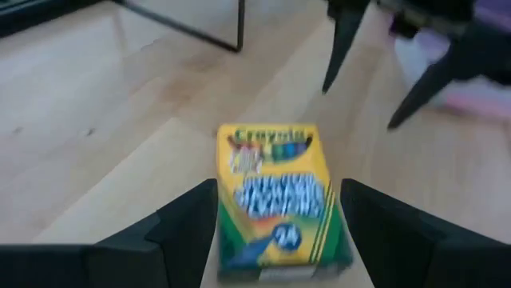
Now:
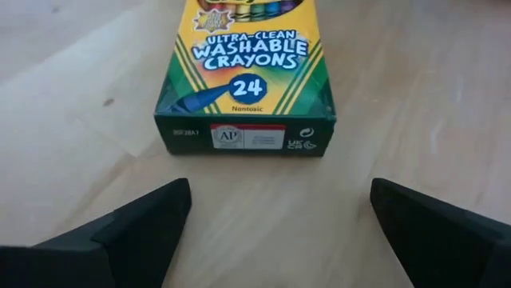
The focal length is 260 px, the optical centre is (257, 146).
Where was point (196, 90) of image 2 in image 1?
[247, 240]
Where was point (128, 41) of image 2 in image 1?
[162, 165]
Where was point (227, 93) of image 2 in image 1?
[272, 242]
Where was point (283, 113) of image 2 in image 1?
[316, 259]
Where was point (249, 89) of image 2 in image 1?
[288, 238]
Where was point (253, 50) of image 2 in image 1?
[284, 195]
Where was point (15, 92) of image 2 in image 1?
[67, 227]
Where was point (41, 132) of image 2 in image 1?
hidden
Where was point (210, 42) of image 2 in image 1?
[247, 186]
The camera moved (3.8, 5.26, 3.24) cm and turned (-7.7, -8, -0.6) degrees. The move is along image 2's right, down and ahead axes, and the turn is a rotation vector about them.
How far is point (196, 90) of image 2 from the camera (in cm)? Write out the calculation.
Match in image 1: (247, 240)
Lens distortion: small
With the camera's turn undone = (247, 240) rotated by (7.7, 8, 0.6) degrees = (282, 202)
Shift in y = 202 - 90 = 112 px
Pixels from centre = 202 - 146 = 56 px
Depth = (focal length × move down - pixels from centre × move ahead) / shift = (260 × 5.26 - 56 × 3.24) / 112 = (1367.6 - 181.44) / 112 = 1186.16 / 112 = 10.6 cm
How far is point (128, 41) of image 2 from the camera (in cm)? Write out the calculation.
Match in image 1: (162, 165)
Lens distortion: small
With the camera's turn undone = (162, 165) rotated by (7.7, 8, 0.6) degrees = (201, 129)
Shift in y = 129 - 41 = 88 px
Pixels from centre = 129 - 146 = -17 px
Depth = (focal length × move down - pixels from centre × move ahead) / shift = (260 × 5.26 - (-17) × 3.24) / 88 = (1367.6 - (-55.08)) / 88 = 1422.68 / 88 = 16.2 cm
